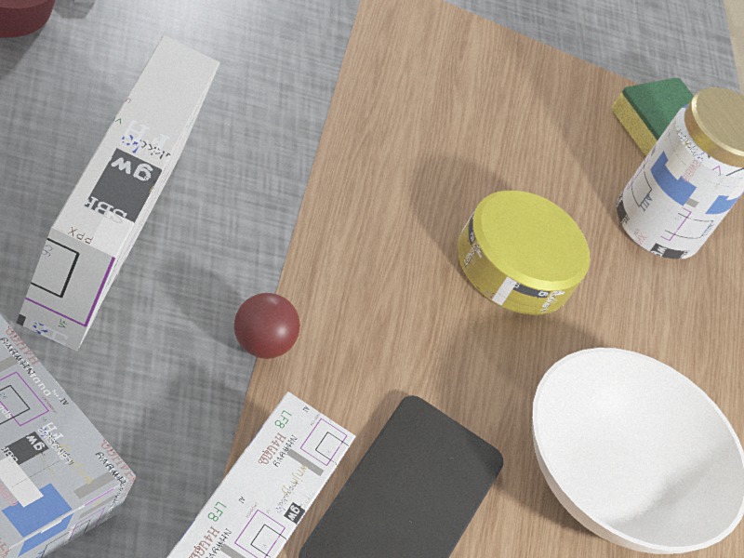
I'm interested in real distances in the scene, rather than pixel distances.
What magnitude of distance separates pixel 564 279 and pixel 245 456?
0.941 feet

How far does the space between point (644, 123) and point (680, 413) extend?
27.2 centimetres

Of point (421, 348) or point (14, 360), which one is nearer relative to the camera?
point (14, 360)

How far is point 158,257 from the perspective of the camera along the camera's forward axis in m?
1.13

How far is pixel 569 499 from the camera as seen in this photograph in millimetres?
1076

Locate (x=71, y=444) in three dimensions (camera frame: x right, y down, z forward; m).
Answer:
(-0.160, 0.088, 0.976)

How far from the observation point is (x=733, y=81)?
1468mm

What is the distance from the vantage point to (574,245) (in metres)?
1.22

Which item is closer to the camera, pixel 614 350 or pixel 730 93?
pixel 614 350

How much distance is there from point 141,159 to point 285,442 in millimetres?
182

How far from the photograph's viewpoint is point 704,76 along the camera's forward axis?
145.8 centimetres

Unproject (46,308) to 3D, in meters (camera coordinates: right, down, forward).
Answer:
(-0.186, 0.017, 1.046)

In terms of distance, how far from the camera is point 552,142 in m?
1.34

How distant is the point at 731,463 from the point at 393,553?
0.24 meters

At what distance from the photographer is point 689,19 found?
150.0 cm

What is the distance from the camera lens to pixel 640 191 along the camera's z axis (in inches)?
50.38

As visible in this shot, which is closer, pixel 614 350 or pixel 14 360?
pixel 14 360
